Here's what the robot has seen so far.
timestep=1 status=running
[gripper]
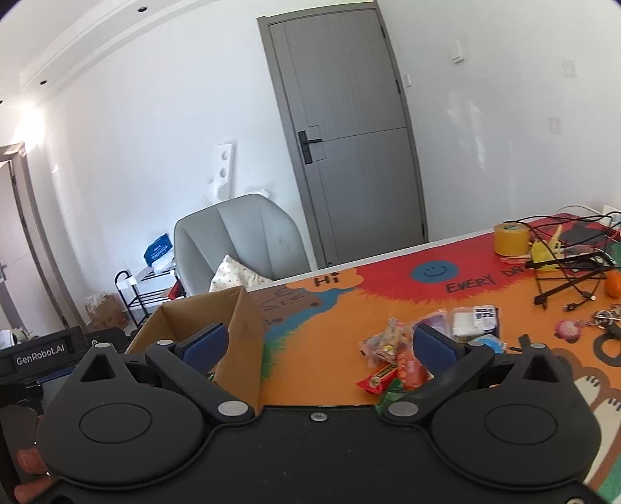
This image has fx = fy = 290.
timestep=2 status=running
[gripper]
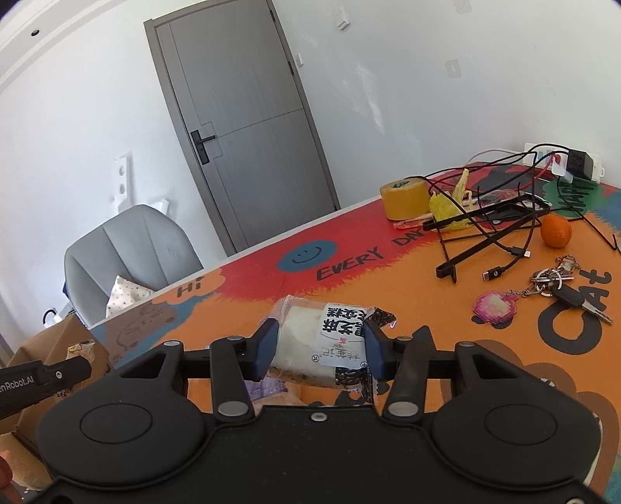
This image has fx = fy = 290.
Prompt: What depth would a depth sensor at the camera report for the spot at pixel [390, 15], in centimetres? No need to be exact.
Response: 67 cm

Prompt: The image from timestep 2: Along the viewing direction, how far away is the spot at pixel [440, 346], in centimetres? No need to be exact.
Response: 21 cm

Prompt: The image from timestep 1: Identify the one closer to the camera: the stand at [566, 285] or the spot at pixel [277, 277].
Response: the stand at [566, 285]

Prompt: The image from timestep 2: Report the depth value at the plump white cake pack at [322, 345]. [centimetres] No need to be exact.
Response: 13 cm

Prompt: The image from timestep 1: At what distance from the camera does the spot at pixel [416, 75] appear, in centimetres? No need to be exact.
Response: 145 cm

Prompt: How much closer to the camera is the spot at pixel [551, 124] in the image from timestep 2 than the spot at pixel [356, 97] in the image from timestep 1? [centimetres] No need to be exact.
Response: 133 cm

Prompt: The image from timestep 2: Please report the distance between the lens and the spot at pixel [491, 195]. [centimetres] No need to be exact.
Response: 39 cm

